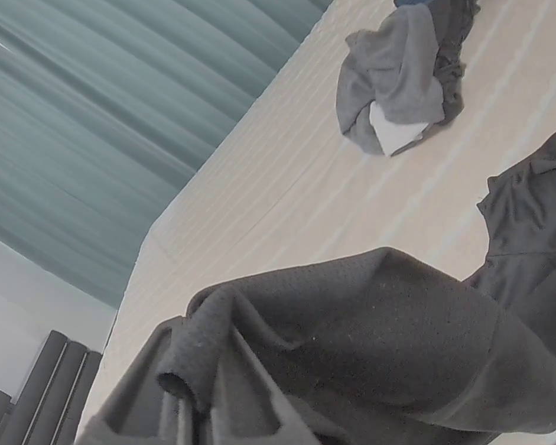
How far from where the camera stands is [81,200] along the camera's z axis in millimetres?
1826

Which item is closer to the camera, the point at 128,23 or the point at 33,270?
the point at 128,23

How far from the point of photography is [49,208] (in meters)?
1.826

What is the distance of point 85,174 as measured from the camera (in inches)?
67.53

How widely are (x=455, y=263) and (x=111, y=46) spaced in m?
1.719

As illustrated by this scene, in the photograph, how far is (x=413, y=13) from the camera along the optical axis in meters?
0.401

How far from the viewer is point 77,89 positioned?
137.4cm

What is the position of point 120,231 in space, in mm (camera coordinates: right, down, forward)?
(-1116, 96, 2023)

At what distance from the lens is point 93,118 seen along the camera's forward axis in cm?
149.9

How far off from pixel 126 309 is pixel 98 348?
1532 millimetres

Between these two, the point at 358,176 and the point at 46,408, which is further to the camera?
the point at 46,408

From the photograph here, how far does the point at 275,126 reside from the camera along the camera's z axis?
954mm

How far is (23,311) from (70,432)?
100.8 centimetres

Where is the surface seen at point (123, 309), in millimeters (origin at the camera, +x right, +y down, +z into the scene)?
(-616, 389, 1166)

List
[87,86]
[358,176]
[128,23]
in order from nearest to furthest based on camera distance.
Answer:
[358,176] → [128,23] → [87,86]

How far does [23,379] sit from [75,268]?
40.54 inches

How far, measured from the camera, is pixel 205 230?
3.144 feet

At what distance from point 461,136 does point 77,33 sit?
176.7 centimetres

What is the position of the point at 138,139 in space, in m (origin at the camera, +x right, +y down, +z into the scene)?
(-0.814, -0.482, 1.629)

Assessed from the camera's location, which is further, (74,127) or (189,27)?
(74,127)

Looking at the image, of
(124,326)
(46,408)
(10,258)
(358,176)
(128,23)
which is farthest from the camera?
(10,258)

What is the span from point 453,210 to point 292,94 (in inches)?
29.62

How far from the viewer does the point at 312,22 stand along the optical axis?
140.3 centimetres
